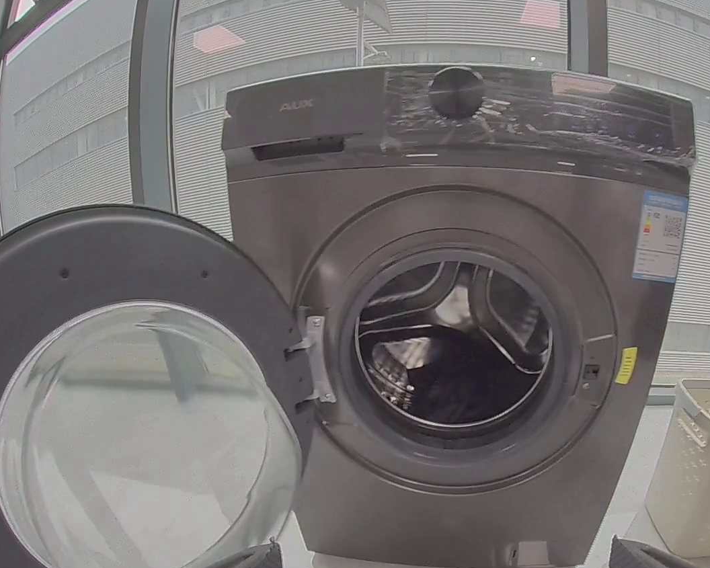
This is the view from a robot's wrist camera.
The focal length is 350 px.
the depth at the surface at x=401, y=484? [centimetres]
Approximately 49.7cm.
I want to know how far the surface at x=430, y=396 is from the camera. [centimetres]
Approximately 62.7cm.
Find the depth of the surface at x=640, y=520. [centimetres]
Approximately 51.2cm.
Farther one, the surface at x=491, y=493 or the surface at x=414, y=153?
The surface at x=491, y=493.
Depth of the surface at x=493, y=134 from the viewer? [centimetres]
Approximately 36.1cm.
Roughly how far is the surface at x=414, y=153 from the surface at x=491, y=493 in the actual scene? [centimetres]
Approximately 50.5cm.
